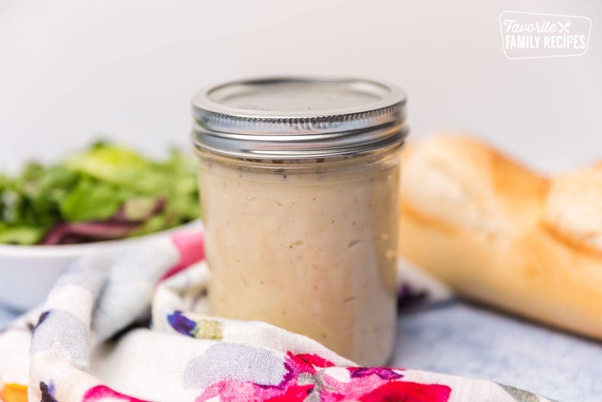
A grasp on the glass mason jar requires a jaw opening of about 3.2 inches.
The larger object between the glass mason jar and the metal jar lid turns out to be the glass mason jar.
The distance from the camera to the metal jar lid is 13.9 inches.
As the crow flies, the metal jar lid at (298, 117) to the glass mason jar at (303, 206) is 1.4 inches.
